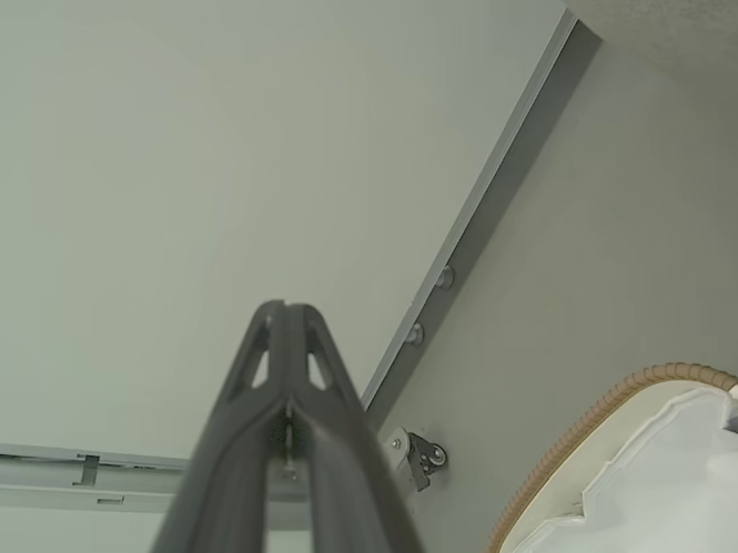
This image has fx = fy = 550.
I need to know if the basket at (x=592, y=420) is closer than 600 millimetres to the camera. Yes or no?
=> Yes
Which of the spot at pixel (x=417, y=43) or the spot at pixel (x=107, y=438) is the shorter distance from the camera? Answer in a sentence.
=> Pretty sure it's the spot at pixel (x=417, y=43).
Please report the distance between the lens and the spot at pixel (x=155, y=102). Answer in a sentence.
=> I'd estimate 568 millimetres.
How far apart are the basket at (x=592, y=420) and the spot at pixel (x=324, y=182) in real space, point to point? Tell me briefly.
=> Around 398 millimetres, point to point.
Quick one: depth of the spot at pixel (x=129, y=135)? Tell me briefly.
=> Approximately 577 millimetres.
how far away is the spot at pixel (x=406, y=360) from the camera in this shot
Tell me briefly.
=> Roughly 964 millimetres from the viewpoint.
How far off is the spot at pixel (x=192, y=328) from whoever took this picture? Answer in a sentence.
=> The camera is 745 millimetres from the spot at pixel (x=192, y=328).
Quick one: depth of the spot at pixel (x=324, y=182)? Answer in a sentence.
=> That's 681 millimetres.
